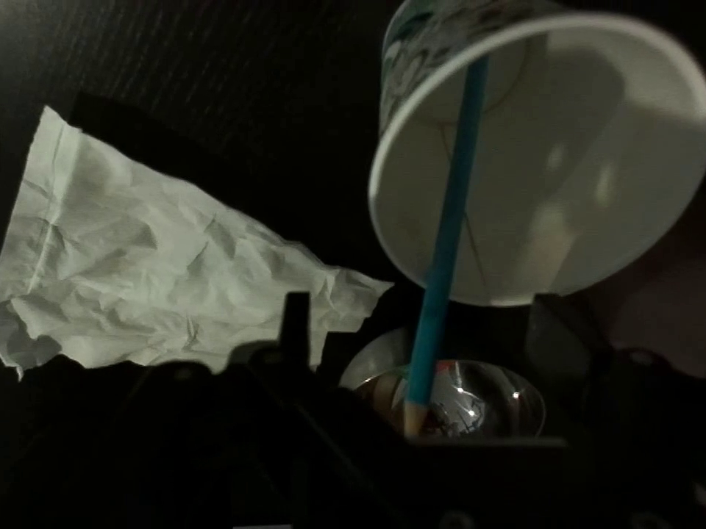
depth of the white patterned paper cup at (x=543, y=168)
Use a full sentence. The estimated depth of the white patterned paper cup at (x=543, y=168) from the camera is 0.195 m.
depth of the blue pencil at (x=446, y=235)
Use a full sentence. The estimated depth of the blue pencil at (x=446, y=235) from the camera is 0.163 m.
depth of the spot at (x=85, y=161)
Use a full sentence. The estimated depth of the spot at (x=85, y=161) from the camera is 0.237 m.
depth of the spot at (x=54, y=303)
Use a full sentence. The estimated depth of the spot at (x=54, y=303) from the camera is 0.305 m.
